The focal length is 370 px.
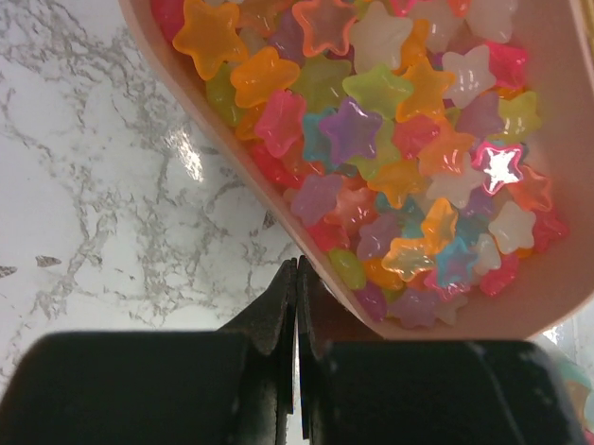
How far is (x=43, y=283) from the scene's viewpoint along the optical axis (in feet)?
0.51

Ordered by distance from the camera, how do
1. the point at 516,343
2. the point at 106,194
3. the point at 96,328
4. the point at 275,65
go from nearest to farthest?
the point at 516,343, the point at 275,65, the point at 106,194, the point at 96,328

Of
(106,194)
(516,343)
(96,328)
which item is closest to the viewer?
(516,343)

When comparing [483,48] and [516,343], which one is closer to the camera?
[516,343]

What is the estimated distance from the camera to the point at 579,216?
5.63 inches

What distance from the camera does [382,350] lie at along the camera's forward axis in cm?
3.3

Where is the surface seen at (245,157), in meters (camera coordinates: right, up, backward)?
(-0.017, 0.022, -0.125)

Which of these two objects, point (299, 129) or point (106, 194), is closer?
point (299, 129)

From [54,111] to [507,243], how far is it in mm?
179

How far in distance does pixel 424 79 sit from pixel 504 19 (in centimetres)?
3.1

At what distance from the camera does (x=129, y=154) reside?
139 millimetres

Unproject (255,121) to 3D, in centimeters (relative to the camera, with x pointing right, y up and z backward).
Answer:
(-1.3, 3.2, -11.8)

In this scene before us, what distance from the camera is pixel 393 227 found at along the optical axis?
0.14m

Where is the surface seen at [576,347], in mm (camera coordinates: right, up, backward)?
(163, -73, -212)

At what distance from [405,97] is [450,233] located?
5.7 centimetres

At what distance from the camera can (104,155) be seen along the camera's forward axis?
0.14 meters

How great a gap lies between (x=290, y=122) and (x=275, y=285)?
2.05 inches

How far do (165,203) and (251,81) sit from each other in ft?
0.21

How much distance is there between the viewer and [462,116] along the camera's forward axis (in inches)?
5.13

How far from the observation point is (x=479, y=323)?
158 mm

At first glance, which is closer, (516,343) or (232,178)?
(516,343)

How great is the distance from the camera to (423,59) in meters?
0.12

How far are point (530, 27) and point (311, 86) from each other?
0.07 metres
